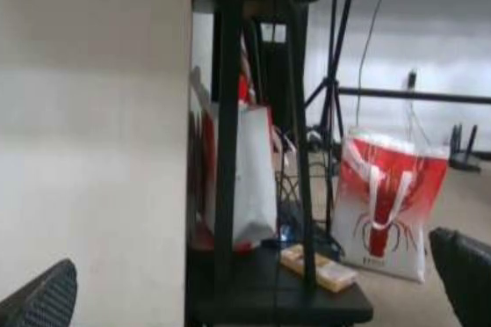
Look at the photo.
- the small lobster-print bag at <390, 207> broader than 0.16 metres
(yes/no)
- yes
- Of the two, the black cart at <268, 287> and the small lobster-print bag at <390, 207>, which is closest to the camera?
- The black cart is nearer the lens.
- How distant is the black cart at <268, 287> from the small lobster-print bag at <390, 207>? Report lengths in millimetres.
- That's roughly 474 millimetres.
